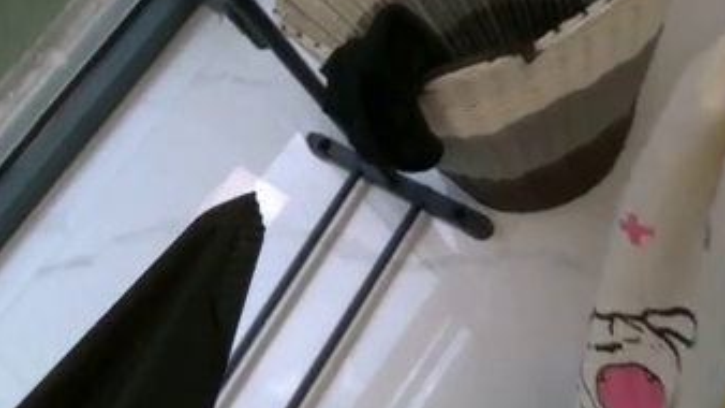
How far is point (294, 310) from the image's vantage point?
124.7cm

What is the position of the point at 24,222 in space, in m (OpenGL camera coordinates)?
(-0.678, -0.041, -1.544)

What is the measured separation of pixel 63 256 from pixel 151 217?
0.637 ft

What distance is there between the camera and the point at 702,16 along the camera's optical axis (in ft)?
3.955

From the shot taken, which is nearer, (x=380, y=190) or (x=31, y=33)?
(x=380, y=190)

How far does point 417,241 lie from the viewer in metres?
1.219

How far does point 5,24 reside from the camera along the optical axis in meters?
1.438

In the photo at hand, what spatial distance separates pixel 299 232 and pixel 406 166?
51.9cm

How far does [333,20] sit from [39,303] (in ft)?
2.771

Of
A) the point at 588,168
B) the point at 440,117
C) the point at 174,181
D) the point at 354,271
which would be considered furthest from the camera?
the point at 174,181

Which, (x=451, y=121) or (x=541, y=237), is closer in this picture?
(x=451, y=121)

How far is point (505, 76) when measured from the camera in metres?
0.778

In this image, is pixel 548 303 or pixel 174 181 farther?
pixel 174 181

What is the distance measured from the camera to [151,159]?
1.504 m

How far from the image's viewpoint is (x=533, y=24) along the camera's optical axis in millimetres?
1170

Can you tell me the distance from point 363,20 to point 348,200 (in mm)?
359

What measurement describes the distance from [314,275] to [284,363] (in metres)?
0.160

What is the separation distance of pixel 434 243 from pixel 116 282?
61.8cm

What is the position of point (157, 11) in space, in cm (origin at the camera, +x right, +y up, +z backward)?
(-42.8, 40.7, -159.7)

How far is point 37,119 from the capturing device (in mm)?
1557

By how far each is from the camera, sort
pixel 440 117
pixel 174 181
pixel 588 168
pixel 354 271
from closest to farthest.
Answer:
pixel 440 117 < pixel 588 168 < pixel 354 271 < pixel 174 181

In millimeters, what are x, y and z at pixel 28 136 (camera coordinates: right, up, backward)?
(-671, 135, -1555)

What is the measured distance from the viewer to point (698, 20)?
1205mm
